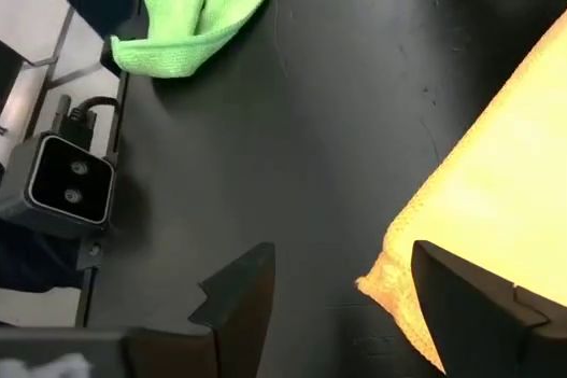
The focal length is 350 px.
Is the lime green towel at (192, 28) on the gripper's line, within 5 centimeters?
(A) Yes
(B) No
B
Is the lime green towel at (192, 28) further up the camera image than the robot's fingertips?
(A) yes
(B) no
A
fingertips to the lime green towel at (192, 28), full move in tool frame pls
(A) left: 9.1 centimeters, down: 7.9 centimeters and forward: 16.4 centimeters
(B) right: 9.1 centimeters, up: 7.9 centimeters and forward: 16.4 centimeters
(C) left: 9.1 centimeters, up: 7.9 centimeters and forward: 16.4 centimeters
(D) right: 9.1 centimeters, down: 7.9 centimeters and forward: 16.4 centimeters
C
